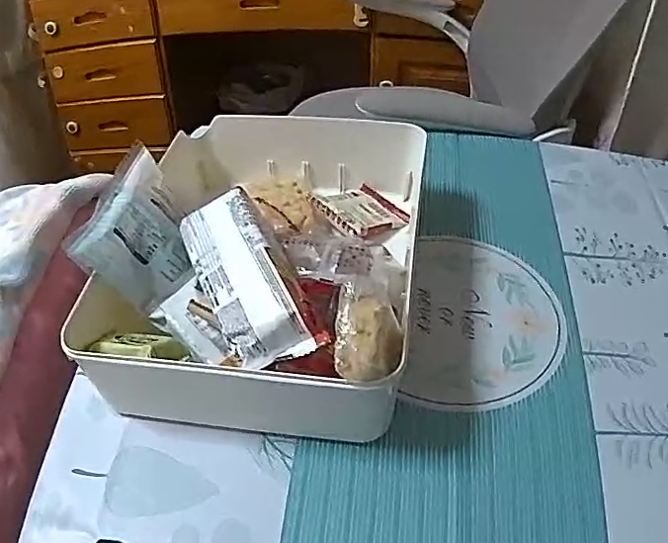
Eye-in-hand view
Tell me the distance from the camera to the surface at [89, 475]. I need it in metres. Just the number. 0.415
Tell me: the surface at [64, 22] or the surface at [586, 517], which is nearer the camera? surface at [586, 517]
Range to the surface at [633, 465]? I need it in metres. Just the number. 0.404
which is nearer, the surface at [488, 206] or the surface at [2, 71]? surface at [488, 206]
